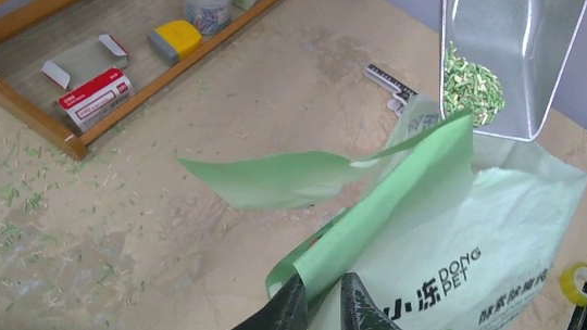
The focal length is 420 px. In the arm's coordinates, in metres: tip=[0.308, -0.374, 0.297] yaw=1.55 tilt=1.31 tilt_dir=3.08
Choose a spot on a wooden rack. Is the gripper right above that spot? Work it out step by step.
Wooden rack: at (14, 93)
Spot straight below the gripper: (324, 281)
Error right in the image ≈ -0.279 m
Error up in the image ≈ 0.241 m
Image right, in the arm's axes = (cos(yaw), sin(yaw)) = (cos(1.55), sin(1.55)) = (0.021, 1.000)
Image up, in the arm's axes = (-sin(yaw), cos(yaw)) = (-1.000, 0.021)
Move = error right * image right + error up * image up = -0.279 * (0.021, 1.000) + 0.241 * (-1.000, 0.021) = (-0.247, -0.274) m
Target = tip + move = (0.308, -0.374) + (-0.247, -0.274) = (0.061, -0.648) m
Distance to move = sqrt((-0.247)^2 + (-0.274)^2) = 0.369 m
Lined up (within 0.02 m)? 0.369 >= 0.02, so no
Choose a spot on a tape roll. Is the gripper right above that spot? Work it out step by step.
Tape roll: at (583, 282)
Spot straight below the gripper: (324, 281)
Error right in the image ≈ 0.336 m
Error up in the image ≈ 0.104 m
Image right, in the arm's axes = (cos(yaw), sin(yaw)) = (cos(1.55), sin(1.55)) = (0.021, 1.000)
Image up, in the arm's axes = (-sin(yaw), cos(yaw)) = (-1.000, 0.021)
Move = error right * image right + error up * image up = 0.336 * (0.021, 1.000) + 0.104 * (-1.000, 0.021) = (-0.097, 0.338) m
Target = tip + move = (0.308, -0.374) + (-0.097, 0.338) = (0.211, -0.036) m
Distance to move = sqrt((-0.097)^2 + 0.338^2) = 0.352 m
Lined up (within 0.02 m)? 0.352 >= 0.02, so no
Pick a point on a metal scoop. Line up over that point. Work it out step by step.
Metal scoop: at (512, 0)
Spot straight below the gripper: (324, 281)
Error right in the image ≈ 0.107 m
Error up in the image ≈ 0.178 m
Image right, in the arm's axes = (cos(yaw), sin(yaw)) = (cos(1.55), sin(1.55)) = (0.021, 1.000)
Image up, in the arm's axes = (-sin(yaw), cos(yaw)) = (-1.000, 0.021)
Move = error right * image right + error up * image up = 0.107 * (0.021, 1.000) + 0.178 * (-1.000, 0.021) = (-0.176, 0.111) m
Target = tip + move = (0.308, -0.374) + (-0.176, 0.111) = (0.132, -0.263) m
Distance to move = sqrt((-0.176)^2 + 0.111^2) = 0.208 m
Lined up to begin with (within 0.02 m)? 0.208 >= 0.02, so no
